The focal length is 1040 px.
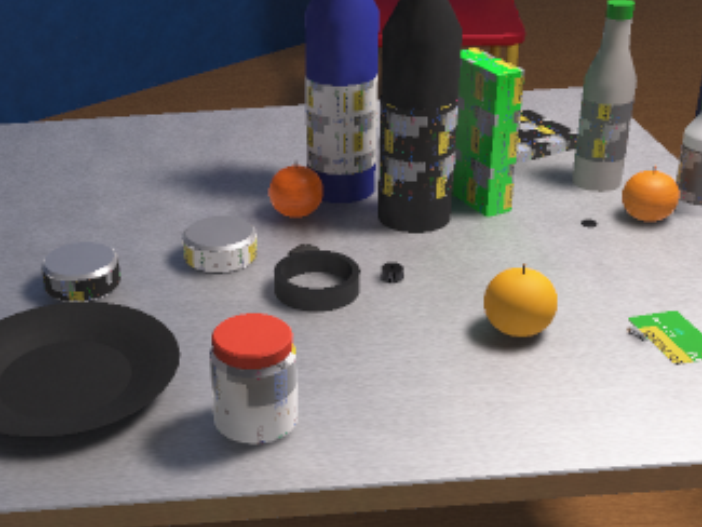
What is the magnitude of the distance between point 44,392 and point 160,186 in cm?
47.1

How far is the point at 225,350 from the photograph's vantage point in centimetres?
85.7

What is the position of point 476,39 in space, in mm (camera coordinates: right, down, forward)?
(294, -533, 2533)

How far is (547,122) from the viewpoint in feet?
4.987

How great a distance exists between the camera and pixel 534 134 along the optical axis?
58.17 inches

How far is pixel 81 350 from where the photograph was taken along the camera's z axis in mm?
1014

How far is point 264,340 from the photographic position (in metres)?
0.871

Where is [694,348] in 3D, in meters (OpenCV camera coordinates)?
(0.326, 0.082, 1.043)

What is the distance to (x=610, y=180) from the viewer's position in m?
1.348

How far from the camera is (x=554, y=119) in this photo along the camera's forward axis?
157.1 centimetres

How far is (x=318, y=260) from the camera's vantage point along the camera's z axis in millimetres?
1159

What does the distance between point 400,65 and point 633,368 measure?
407 millimetres

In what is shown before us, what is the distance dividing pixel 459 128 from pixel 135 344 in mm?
508

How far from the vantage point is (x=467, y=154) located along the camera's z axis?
1293 mm

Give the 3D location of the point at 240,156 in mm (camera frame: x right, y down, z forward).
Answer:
(-155, -151, 1454)
